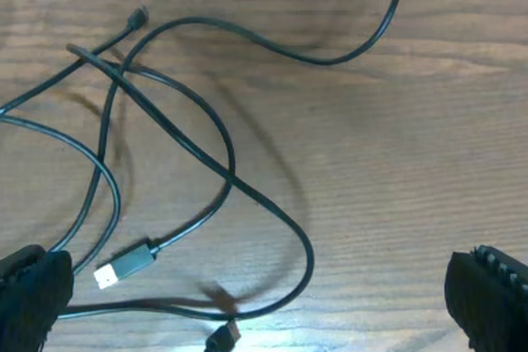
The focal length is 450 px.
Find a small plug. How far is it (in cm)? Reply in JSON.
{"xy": [136, 258], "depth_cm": 29.6}
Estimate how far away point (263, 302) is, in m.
0.30
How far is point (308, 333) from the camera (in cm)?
29.8
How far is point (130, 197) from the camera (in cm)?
31.1
